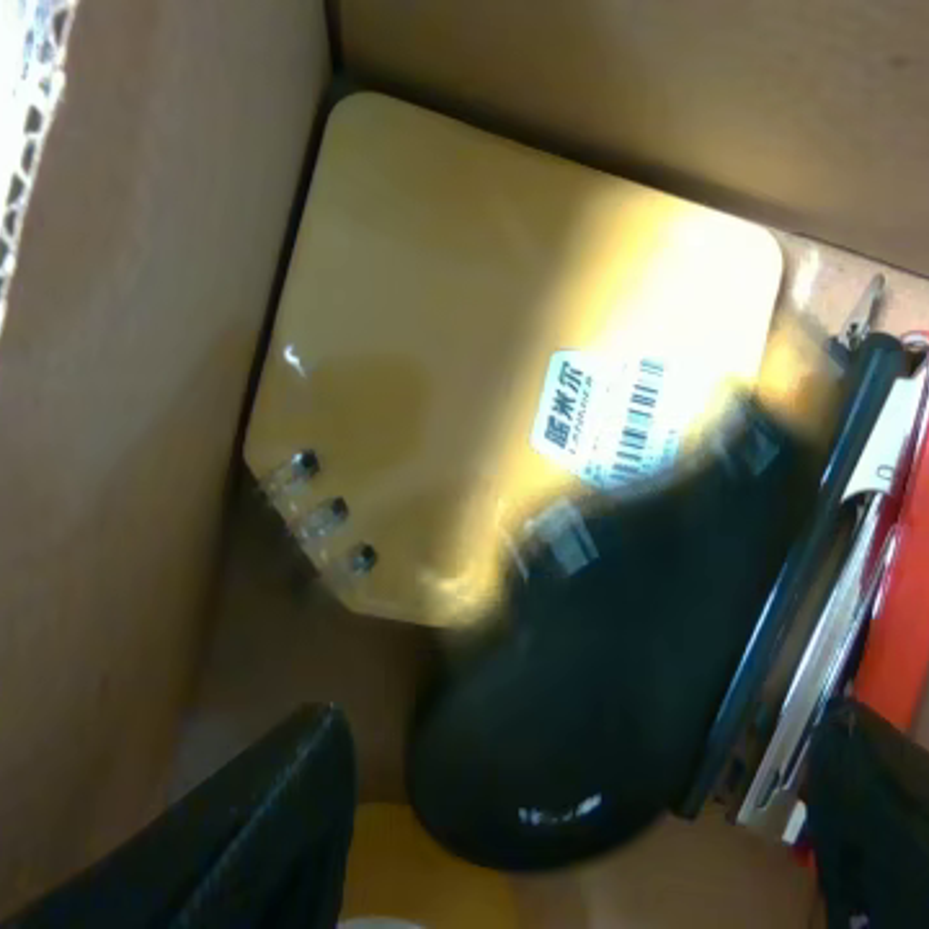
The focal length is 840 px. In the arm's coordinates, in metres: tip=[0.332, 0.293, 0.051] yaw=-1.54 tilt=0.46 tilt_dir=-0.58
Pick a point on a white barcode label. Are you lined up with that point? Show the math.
White barcode label: pixel (610, 419)
Going straight down, the gripper lands at: (505, 668)
Gap right in the image ≈ 0.018 m
Gap up in the image ≈ 0.038 m
Image right, in the arm's axes = (cos(yaw), sin(yaw)) = (cos(-1.54), sin(-1.54)) = (0.031, -1.000)
Image up, in the arm's axes = (-sin(yaw), cos(yaw)) = (1.000, 0.031)
Move = gap right · image right + gap up · image up = 0.018 · (0.031, -1.000) + 0.038 · (1.000, 0.031) = (0.039, -0.017) m
Target = tip + move = (0.332, 0.293) + (0.039, -0.017) = (0.371, 0.276) m
Length of the move = √(0.039² + (-0.017)²) = 0.043 m
Lined up (within 0.02 m)? 0.043 ≥ 0.02, so no
